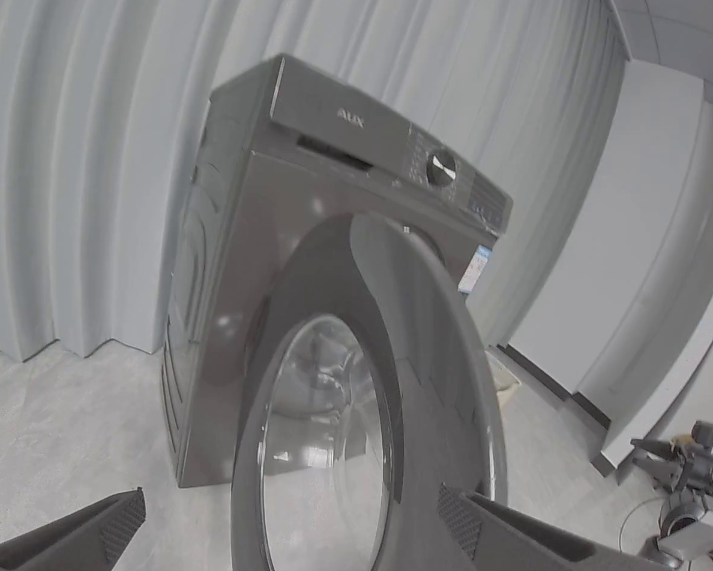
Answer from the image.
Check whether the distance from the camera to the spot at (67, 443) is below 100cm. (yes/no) yes
